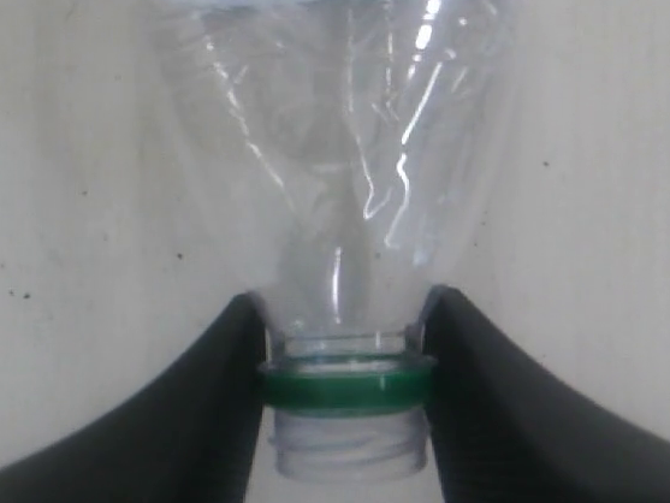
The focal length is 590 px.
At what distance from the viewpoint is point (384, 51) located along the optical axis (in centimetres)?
14.0

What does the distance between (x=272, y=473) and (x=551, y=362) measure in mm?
73

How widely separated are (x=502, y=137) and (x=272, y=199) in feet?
0.19

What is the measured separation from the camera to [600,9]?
0.448 feet

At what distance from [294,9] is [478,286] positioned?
80mm

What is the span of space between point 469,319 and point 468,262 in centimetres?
3.4

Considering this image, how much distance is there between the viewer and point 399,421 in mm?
118

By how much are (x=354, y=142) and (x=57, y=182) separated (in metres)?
0.08

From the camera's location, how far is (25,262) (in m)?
0.15

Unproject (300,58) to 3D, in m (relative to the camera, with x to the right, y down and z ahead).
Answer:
(-0.008, -0.047, 0.143)

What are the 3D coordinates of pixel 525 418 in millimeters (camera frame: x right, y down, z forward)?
(25, 22, 79)

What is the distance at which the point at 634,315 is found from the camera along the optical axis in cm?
13.9

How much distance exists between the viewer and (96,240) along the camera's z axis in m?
0.15

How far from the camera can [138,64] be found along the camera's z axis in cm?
14.9

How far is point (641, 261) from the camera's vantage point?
0.14 metres

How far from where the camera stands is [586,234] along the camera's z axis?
0.14 meters

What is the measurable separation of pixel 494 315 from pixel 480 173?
35mm

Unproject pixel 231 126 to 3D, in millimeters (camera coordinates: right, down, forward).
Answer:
(-26, -31, 146)
